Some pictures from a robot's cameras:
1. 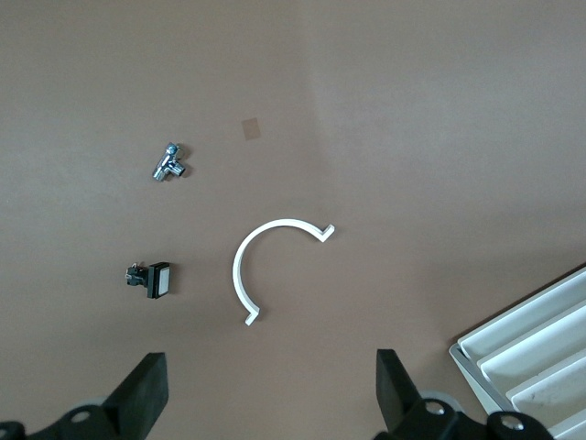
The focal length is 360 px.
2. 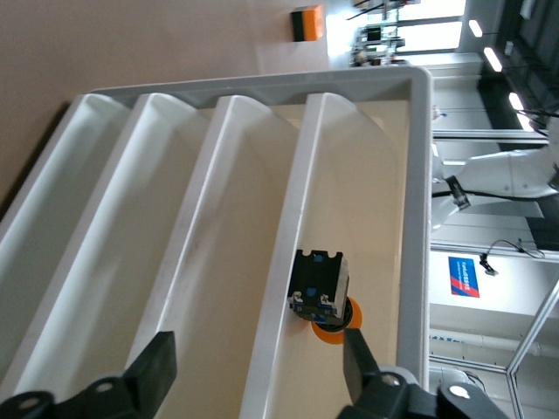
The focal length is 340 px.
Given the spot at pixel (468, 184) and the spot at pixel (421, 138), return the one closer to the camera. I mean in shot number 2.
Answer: spot at pixel (421, 138)
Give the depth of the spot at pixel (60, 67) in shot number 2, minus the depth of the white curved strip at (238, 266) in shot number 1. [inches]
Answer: -10.4
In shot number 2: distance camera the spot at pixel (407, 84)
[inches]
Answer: 8.3
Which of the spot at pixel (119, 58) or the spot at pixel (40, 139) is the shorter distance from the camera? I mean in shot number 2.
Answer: spot at pixel (40, 139)
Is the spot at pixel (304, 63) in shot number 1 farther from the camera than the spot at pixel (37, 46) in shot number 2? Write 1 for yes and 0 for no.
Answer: 1
